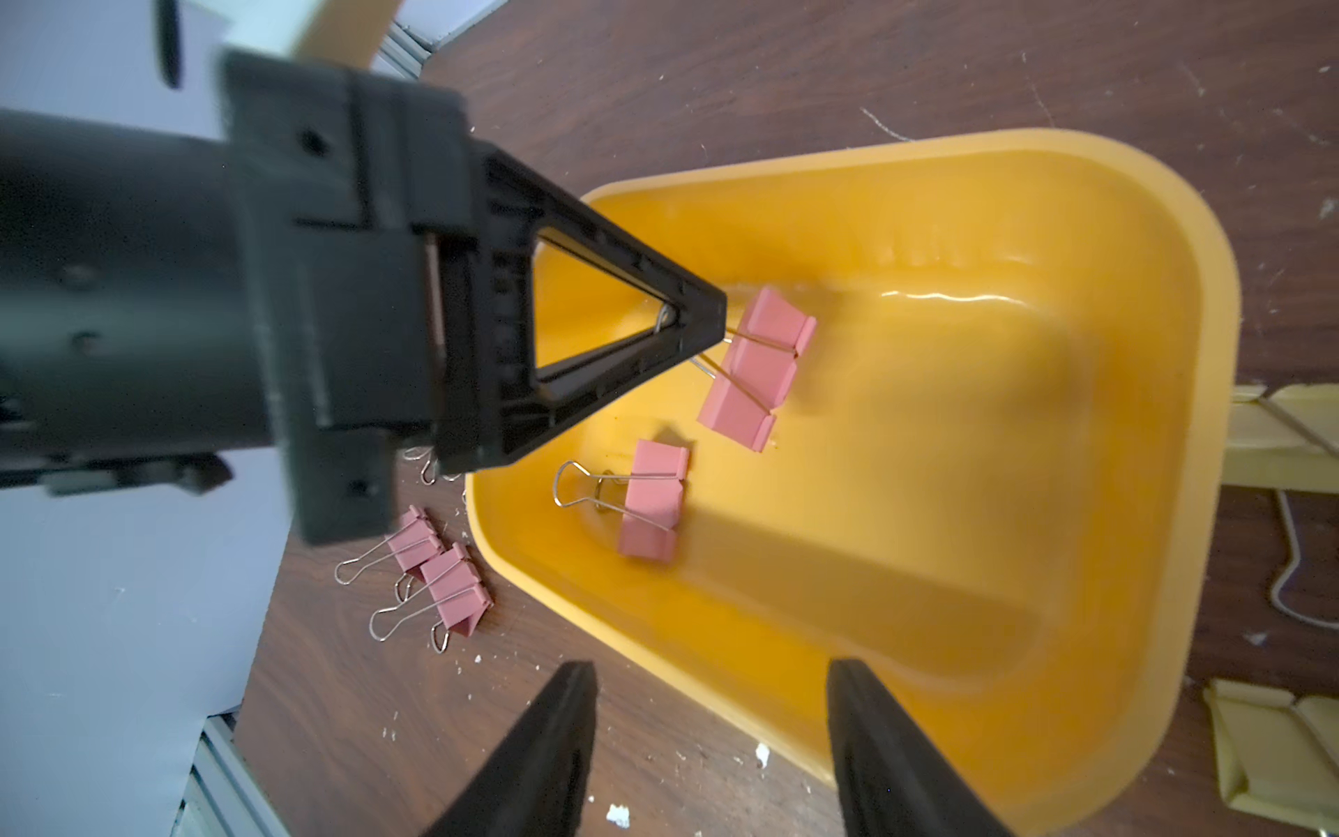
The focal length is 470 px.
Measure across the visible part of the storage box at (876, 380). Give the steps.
Actual size ≈ 16.6 cm
Edges: (779, 753), (940, 139)
Size in pixels = √((940 − 779)² + (753 − 139)²) = 635 px
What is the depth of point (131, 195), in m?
0.074
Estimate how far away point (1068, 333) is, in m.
0.164
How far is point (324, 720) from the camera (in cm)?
36.1
